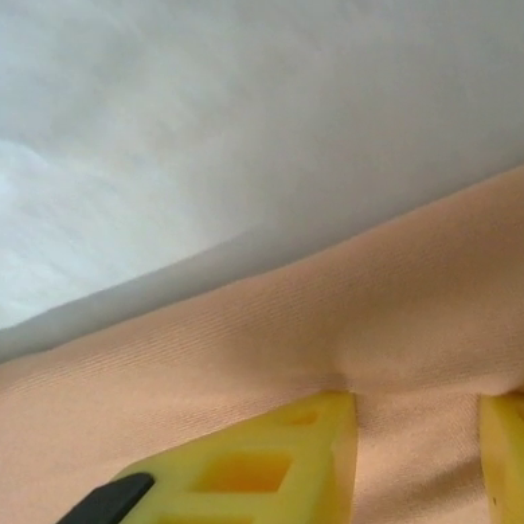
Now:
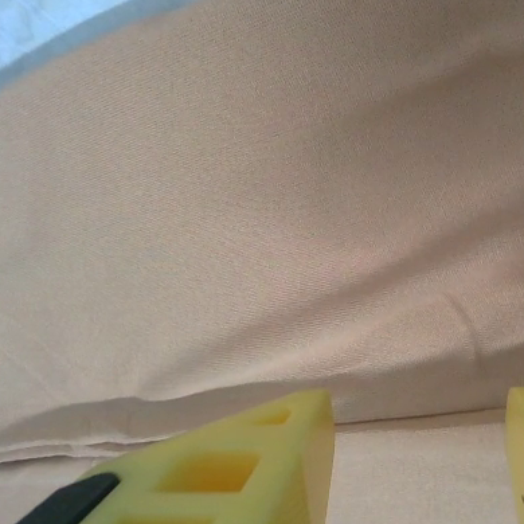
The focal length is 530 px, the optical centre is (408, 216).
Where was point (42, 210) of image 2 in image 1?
out of view
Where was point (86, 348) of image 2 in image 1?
out of view
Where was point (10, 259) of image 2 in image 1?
out of view
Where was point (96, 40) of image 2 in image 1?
out of view
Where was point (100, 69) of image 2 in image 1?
out of view
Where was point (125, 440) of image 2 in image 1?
out of view
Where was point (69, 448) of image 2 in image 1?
out of view
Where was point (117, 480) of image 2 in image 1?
on the gripper
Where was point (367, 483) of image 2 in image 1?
out of view
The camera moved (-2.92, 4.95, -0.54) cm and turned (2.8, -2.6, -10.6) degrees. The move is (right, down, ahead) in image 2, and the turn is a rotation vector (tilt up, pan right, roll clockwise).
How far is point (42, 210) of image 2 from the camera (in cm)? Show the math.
Match in image 1: out of view, so can't triangulate
Depth by eye ~ 14.1 cm
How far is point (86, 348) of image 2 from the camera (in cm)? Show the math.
Match in image 1: out of view, so can't triangulate
Depth by eye ~ 16.3 cm
